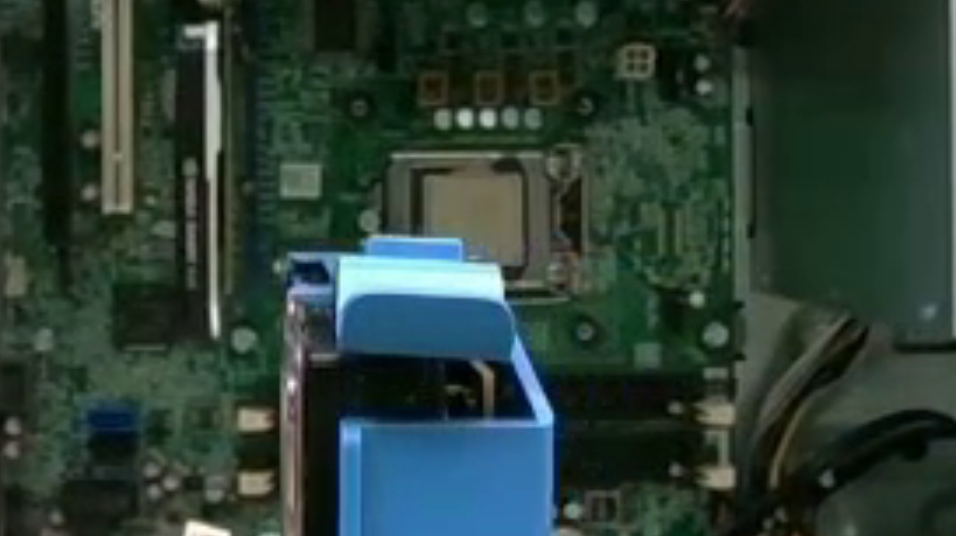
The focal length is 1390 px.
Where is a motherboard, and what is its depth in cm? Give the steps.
Location: (435, 40)
Edges: (4, 212), (733, 205)
Size in pixels = sqrt((733 - 4)**2 + (212 - 205)**2) = 729 px
Real size ~ 24.1 cm
Distance from the camera = focal length * real size / size in pixels = 1390 * 24.1 / 729 = 46.0 cm
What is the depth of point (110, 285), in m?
0.458
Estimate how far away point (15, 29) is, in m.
0.458
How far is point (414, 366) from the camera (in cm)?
13.4
